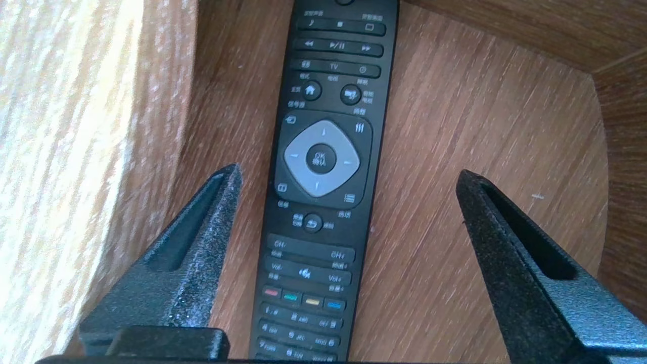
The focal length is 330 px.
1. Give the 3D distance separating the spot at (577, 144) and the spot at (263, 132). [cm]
15
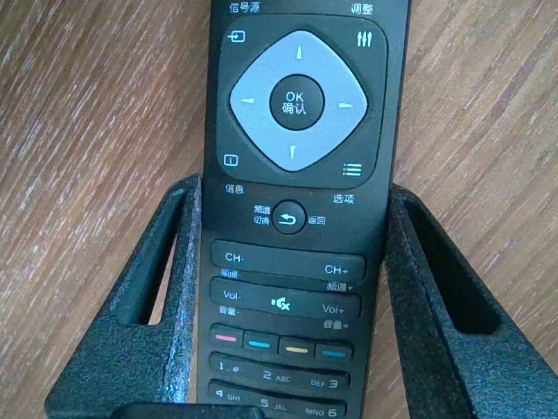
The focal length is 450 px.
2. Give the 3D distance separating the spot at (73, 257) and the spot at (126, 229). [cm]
2
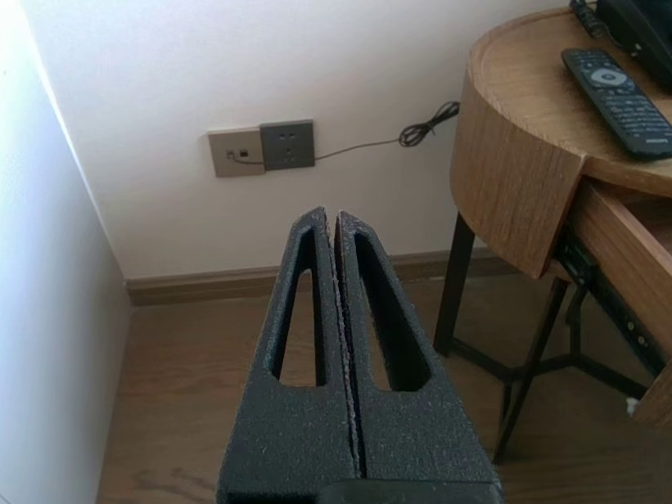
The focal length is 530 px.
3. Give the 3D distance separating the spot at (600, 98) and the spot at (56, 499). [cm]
87
